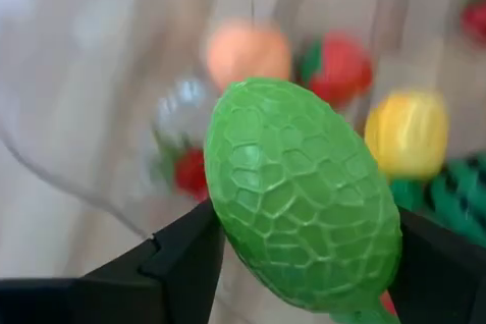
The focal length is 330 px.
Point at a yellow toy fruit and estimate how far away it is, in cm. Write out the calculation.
Location: (408, 123)
Edge pixels: (407, 91), (407, 177)
Size in the image = 177 − 91 = 86 px
Physical size ≈ 5.1 cm
Depth = focal length × physical size / size in the image = 330 × 5.1 / 86 = 19.6 cm
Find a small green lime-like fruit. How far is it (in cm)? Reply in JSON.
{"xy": [301, 196], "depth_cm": 7.5}
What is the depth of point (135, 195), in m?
0.226
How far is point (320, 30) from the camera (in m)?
0.249
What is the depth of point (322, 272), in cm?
7.8
